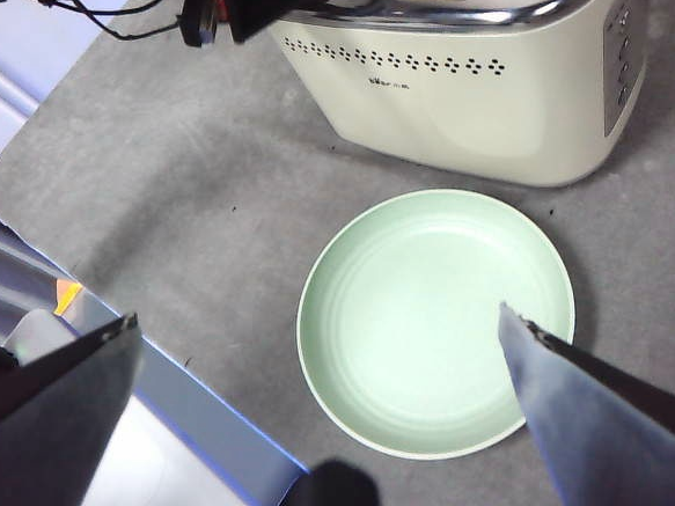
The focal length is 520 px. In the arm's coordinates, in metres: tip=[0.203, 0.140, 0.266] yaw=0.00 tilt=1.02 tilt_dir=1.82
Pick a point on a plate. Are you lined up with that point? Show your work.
Plate: pixel (403, 361)
Where the gripper would land, going straight down: (474, 484)
Error right in the image ≈ -0.038 m
Error up in the image ≈ 0.082 m
Image right, in the arm's axes = (cos(yaw), sin(yaw)) = (cos(0.00), sin(0.00)) = (1.000, 0.000)
Image up, in the arm's axes = (-sin(yaw), cos(yaw)) = (0.000, 1.000)
Move = error right · image right + error up · image up = -0.038 · (1.000, 0.000) + 0.082 · (0.000, 1.000) = (-0.038, 0.082) m
New position = tip + move = (0.203, 0.140) + (-0.038, 0.082) = (0.165, 0.222) m
Distance to move = √((-0.038)² + 0.082²) = 0.090 m
Lined up (within 0.02 m)? 0.090 ≥ 0.02, so no
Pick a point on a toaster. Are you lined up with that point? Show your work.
Toaster: pixel (504, 77)
Where the gripper would land, going straight down: (474, 484)
Error right in the image ≈ 0.067 m
Error up in the image ≈ 0.189 m
Image right, in the arm's axes = (cos(yaw), sin(yaw)) = (cos(0.00), sin(0.00)) = (1.000, 0.000)
Image up, in the arm's axes = (-sin(yaw), cos(yaw)) = (0.000, 1.000)
Move = error right · image right + error up · image up = 0.067 · (1.000, 0.000) + 0.189 · (0.000, 1.000) = (0.067, 0.189) m
New position = tip + move = (0.203, 0.140) + (0.067, 0.189) = (0.270, 0.329) m
Distance to move = √(0.067² + 0.189²) = 0.201 m
Lined up (within 0.02 m)? 0.201 ≥ 0.02, so no
